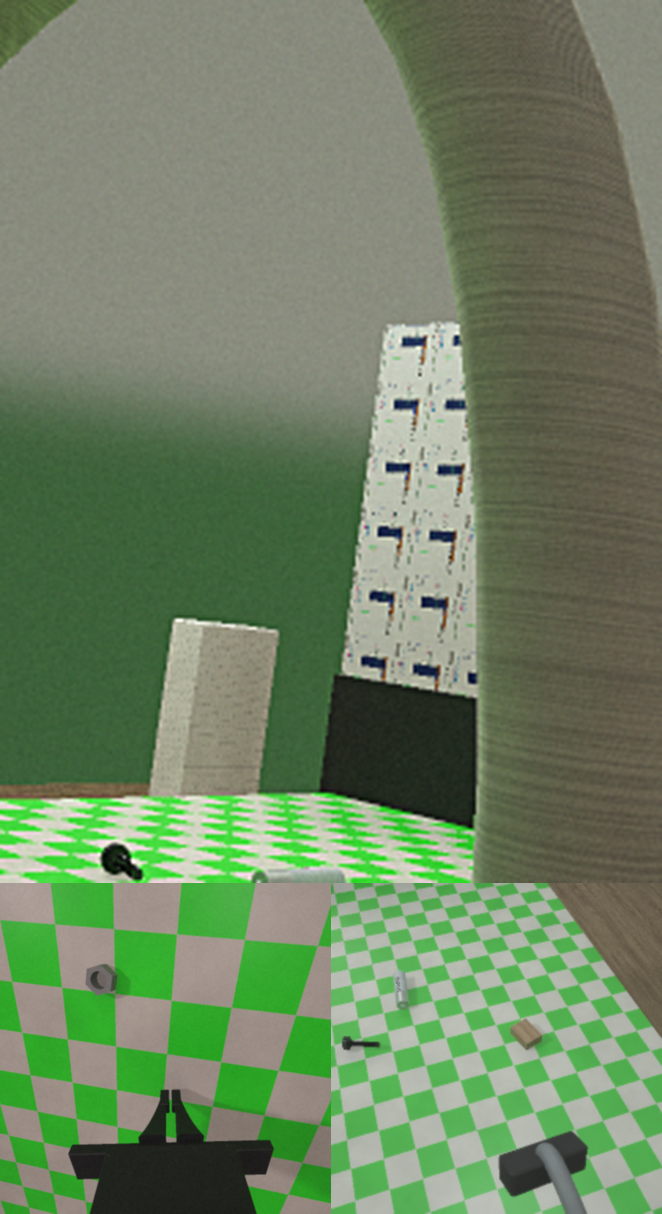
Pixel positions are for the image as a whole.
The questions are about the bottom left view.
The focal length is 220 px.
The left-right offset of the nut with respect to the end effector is 0.046 m left.
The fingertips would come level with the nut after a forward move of 0.018 m.
